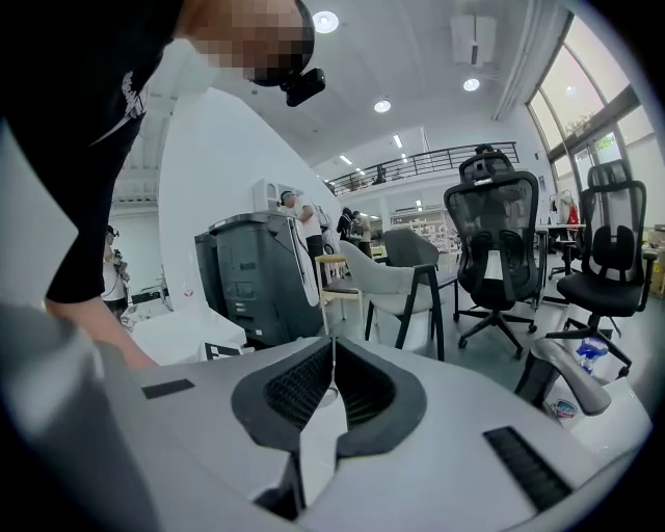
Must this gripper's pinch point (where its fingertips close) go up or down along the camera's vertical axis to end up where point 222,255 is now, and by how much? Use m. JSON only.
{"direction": "up", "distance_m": 0.101}

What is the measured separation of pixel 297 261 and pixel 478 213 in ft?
3.931

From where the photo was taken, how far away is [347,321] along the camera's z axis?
143.7 centimetres

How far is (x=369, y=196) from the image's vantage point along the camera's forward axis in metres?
5.460

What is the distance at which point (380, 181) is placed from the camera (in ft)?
17.528

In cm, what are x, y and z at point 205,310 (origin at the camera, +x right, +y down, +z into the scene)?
(-57.8, 21.6, 57.0)

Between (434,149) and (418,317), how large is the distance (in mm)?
5789

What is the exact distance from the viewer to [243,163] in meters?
2.017

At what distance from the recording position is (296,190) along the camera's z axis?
2.703 meters

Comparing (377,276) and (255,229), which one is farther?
(255,229)

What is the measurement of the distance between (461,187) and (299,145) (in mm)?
7046

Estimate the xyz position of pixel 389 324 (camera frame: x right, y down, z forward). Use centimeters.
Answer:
(47.6, 54.9, 127.7)

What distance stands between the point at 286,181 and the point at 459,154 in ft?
17.187

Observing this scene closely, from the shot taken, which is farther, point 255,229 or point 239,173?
point 239,173

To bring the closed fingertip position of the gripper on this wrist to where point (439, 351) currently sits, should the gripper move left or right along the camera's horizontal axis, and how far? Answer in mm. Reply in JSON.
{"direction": "right", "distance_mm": 572}

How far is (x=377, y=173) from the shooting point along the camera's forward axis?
17.572 feet

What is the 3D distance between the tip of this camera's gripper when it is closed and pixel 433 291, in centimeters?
70.6

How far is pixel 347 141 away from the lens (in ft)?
17.803

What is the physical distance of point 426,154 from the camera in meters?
4.174

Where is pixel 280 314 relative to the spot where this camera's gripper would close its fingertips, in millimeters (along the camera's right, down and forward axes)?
(-344, 285, 845)

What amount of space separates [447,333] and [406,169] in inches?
225.60

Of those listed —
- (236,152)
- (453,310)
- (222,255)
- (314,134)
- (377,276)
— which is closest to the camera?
(377,276)

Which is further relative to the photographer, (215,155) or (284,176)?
(284,176)

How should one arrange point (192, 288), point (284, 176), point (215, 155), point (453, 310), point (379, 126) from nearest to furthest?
point (192, 288)
point (453, 310)
point (215, 155)
point (284, 176)
point (379, 126)

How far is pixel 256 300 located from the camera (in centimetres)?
91.7

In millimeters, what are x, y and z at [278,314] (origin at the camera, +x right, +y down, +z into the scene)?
(-355, 336, 945)

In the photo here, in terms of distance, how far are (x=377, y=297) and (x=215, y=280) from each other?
1.345 meters
